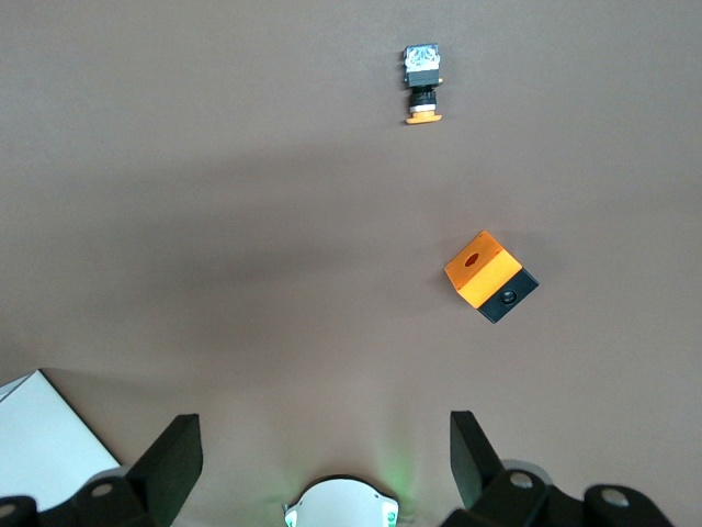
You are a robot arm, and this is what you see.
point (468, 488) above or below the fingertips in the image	Below.
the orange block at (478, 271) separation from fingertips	35.4 centimetres.
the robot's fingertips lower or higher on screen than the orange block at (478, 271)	Lower.
